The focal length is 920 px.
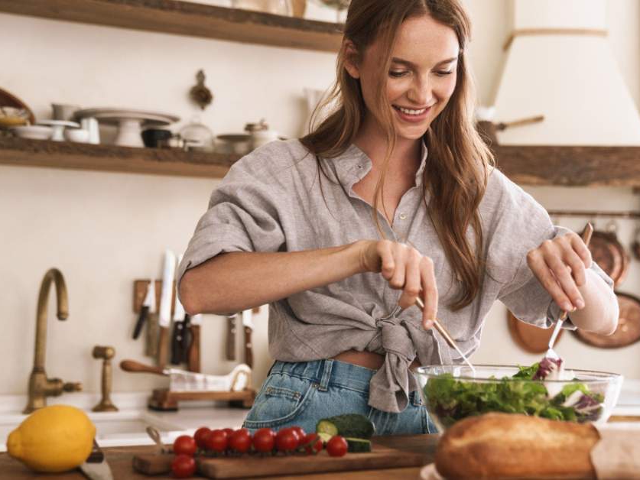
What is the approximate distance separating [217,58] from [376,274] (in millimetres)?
1745

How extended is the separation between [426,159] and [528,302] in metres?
0.32

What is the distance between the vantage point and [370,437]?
4.13ft

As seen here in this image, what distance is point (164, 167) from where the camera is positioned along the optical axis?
278 cm

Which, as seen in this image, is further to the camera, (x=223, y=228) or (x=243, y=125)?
(x=243, y=125)

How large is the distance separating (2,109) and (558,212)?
196cm

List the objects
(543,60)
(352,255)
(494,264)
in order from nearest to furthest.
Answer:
1. (352,255)
2. (494,264)
3. (543,60)

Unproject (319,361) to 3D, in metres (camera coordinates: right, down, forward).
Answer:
(0.00, 0.20, 1.48)

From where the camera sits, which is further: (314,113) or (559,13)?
(559,13)

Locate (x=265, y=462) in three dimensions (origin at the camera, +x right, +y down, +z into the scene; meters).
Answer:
(-0.06, 0.26, 1.08)

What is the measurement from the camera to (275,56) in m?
3.14

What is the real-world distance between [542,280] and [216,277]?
1.64 ft

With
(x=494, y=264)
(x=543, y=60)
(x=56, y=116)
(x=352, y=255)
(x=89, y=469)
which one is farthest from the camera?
(x=543, y=60)

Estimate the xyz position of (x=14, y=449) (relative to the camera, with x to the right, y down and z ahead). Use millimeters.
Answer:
(-350, 241, 1058)

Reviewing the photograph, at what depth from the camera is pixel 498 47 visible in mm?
3453

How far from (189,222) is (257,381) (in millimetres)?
580

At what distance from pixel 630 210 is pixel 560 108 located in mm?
528

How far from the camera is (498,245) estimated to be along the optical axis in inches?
62.8

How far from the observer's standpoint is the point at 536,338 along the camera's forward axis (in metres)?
3.37

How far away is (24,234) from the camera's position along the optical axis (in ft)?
9.33

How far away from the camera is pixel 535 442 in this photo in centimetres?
94

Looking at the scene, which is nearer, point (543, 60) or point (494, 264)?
point (494, 264)

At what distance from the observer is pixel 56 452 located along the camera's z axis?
41.4 inches
